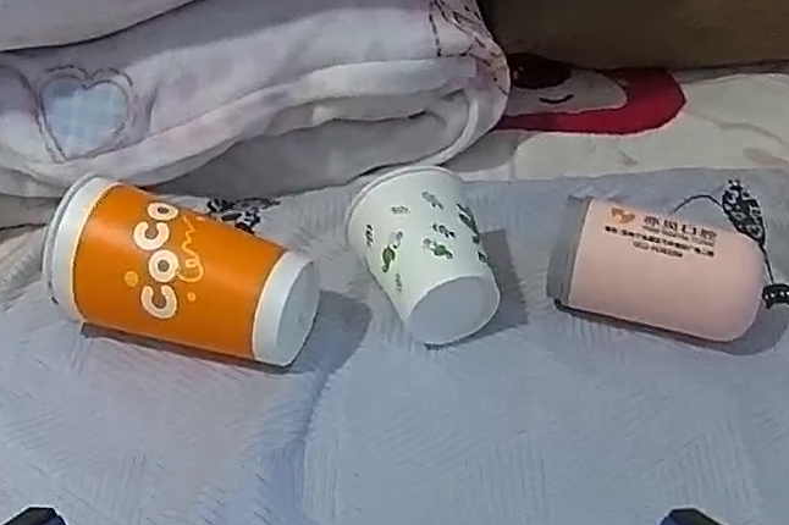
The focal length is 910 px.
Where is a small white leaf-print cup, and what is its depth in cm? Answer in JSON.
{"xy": [424, 269], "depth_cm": 47.0}
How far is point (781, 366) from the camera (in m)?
0.47
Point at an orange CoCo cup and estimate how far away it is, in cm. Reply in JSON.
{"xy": [182, 288], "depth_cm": 46.4}
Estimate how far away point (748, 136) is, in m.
0.65
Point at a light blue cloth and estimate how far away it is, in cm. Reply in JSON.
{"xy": [465, 506], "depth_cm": 42.5}
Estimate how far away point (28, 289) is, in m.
0.55
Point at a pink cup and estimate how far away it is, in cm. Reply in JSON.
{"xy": [661, 269], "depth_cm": 45.8}
